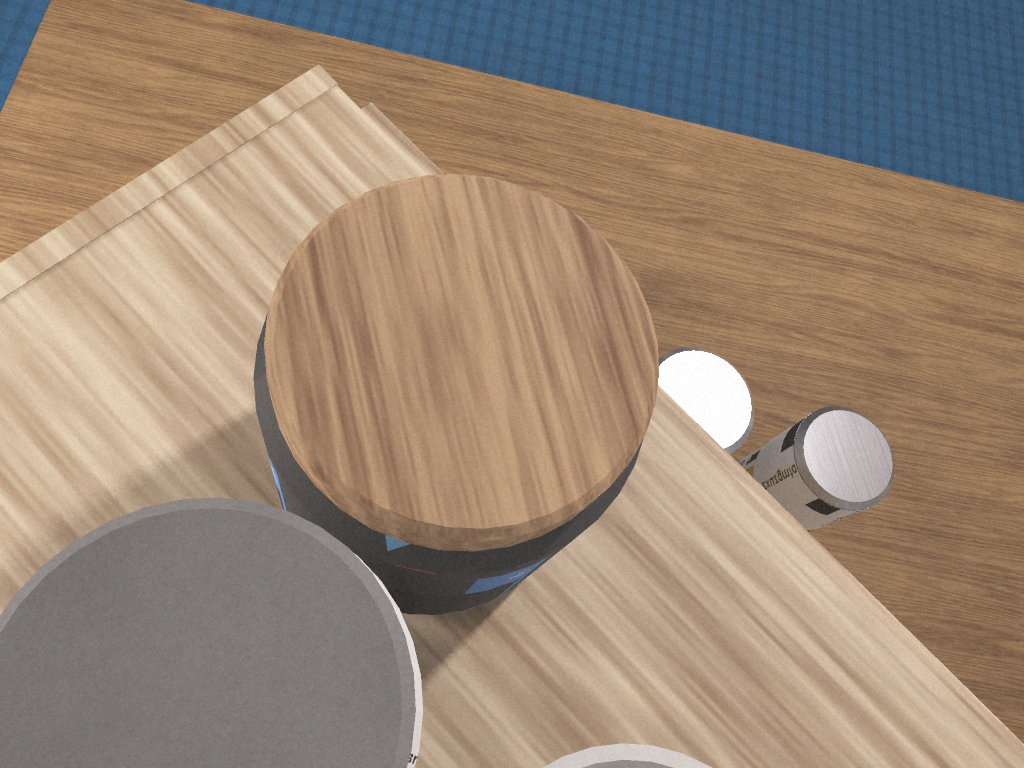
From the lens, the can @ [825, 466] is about 53.9 cm away.
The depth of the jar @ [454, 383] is 18.0 cm.
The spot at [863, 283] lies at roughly 74.2 cm from the camera.
